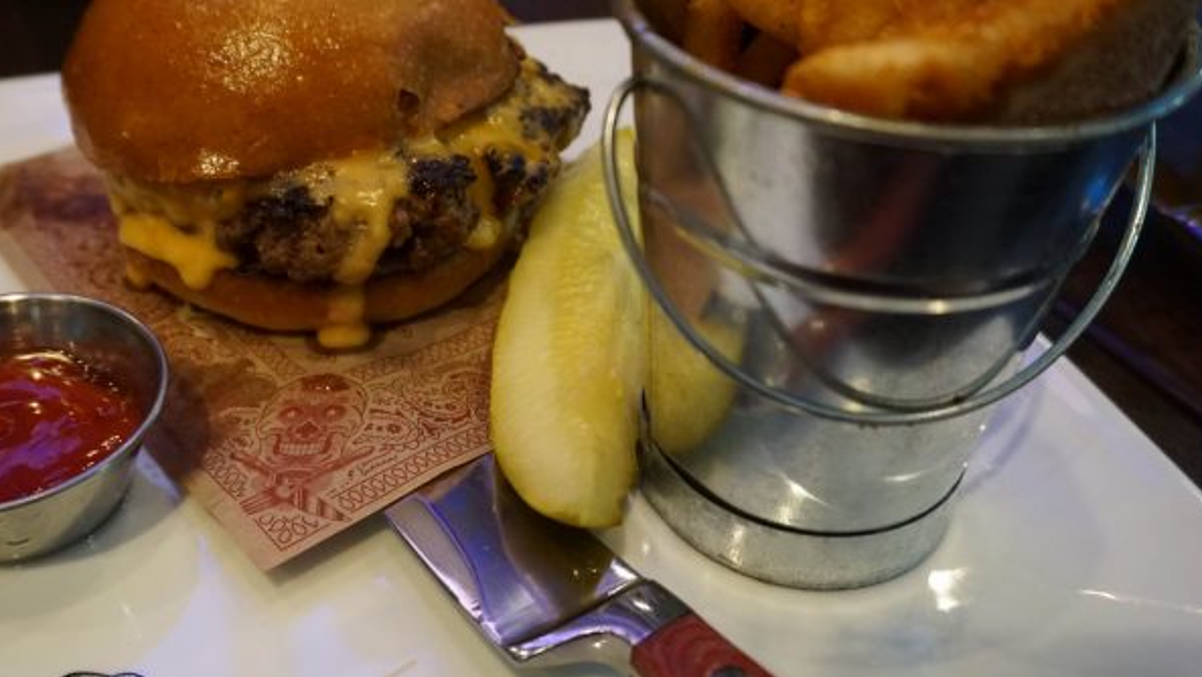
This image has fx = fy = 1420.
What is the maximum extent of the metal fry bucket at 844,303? I'd say 4.6 inches.
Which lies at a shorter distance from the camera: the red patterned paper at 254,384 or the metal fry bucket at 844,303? The metal fry bucket is nearer.
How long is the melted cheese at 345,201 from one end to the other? Roughly 3.9 inches at its longest.
